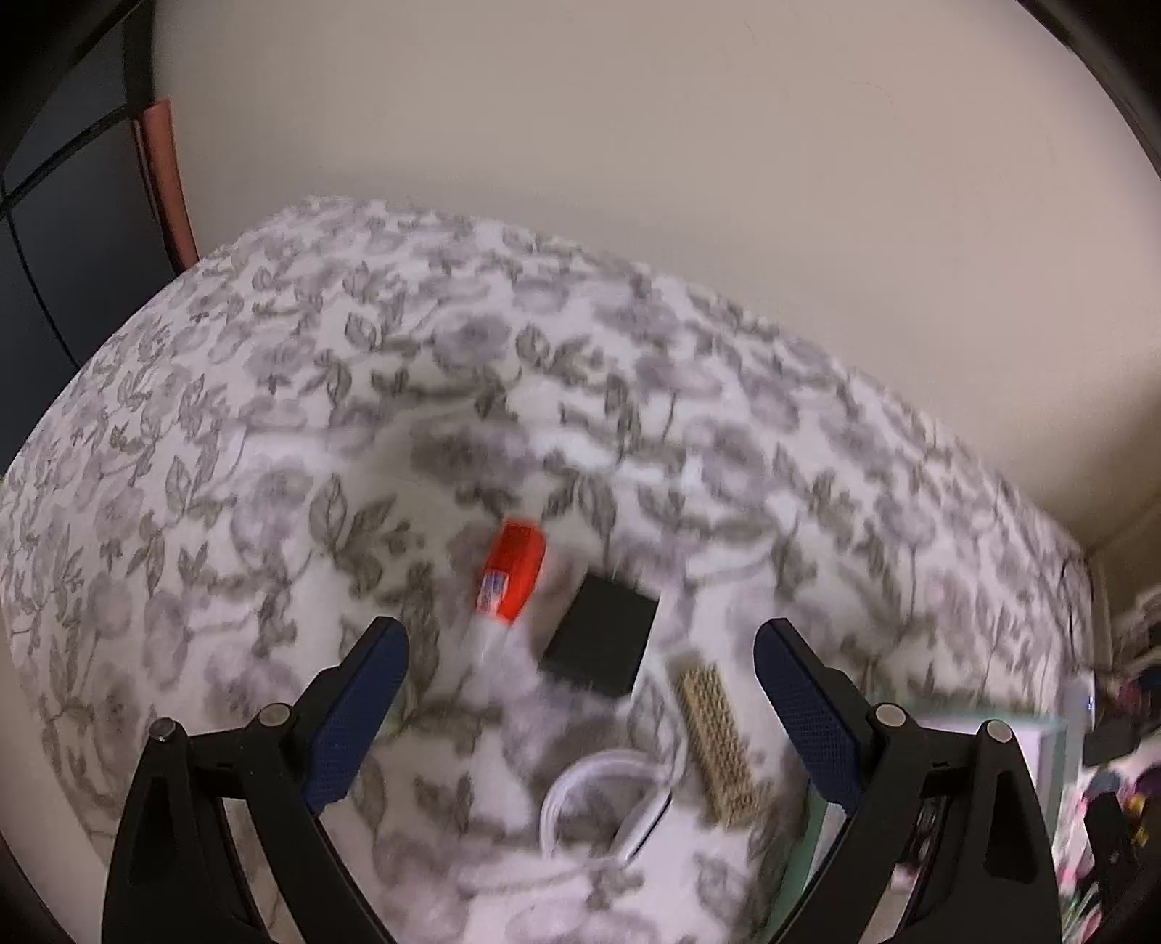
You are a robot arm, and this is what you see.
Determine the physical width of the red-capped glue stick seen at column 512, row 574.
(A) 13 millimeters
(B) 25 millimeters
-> (B)
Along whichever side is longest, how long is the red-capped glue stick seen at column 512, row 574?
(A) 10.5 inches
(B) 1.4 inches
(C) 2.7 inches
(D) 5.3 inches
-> (C)
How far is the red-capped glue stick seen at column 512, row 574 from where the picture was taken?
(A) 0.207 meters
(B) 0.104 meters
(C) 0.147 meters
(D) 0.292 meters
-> (A)
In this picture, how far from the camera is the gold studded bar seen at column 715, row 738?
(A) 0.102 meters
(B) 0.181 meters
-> (B)
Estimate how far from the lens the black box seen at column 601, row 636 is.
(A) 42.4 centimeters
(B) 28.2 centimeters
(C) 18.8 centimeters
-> (C)
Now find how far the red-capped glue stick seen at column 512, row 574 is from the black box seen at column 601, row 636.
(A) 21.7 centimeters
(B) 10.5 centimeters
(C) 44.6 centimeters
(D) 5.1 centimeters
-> (D)
